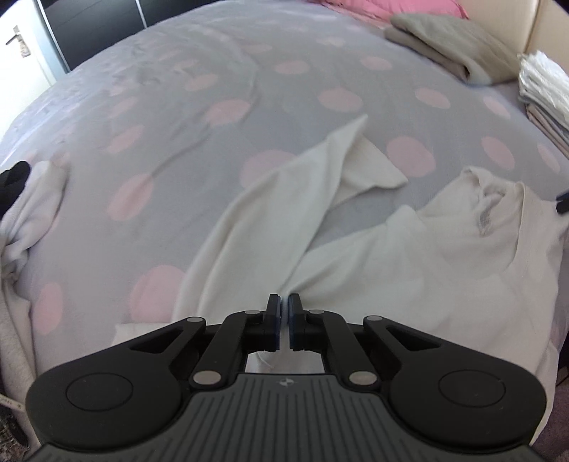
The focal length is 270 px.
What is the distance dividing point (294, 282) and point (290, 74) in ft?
1.308

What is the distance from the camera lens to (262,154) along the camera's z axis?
0.307 metres

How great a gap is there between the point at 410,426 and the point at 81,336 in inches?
12.04

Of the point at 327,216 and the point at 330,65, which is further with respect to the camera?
the point at 330,65

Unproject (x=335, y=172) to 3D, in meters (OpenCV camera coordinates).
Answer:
(0.052, -0.068, 0.267)

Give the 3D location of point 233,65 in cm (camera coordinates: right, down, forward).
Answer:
(-10.7, -35.8, 46.2)

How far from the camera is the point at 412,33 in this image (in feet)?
1.496

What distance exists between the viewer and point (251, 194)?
0.250 m

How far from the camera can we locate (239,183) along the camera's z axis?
28.4 centimetres

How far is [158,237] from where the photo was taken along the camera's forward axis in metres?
0.262

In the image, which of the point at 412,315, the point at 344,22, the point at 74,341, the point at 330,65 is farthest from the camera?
the point at 344,22

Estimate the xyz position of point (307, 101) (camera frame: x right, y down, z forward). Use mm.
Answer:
(34, -207, 366)

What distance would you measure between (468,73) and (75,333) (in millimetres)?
801

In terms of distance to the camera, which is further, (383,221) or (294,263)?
(383,221)

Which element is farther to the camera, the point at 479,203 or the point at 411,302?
the point at 479,203

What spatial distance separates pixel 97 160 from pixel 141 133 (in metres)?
0.087

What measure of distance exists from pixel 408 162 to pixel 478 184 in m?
0.091

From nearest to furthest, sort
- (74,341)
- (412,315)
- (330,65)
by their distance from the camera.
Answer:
(412,315), (74,341), (330,65)

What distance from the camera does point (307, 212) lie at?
0.246 metres

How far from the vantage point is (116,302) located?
0.228 meters

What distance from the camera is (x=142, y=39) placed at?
756 mm

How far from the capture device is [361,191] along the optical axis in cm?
27.0

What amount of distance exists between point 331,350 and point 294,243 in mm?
157
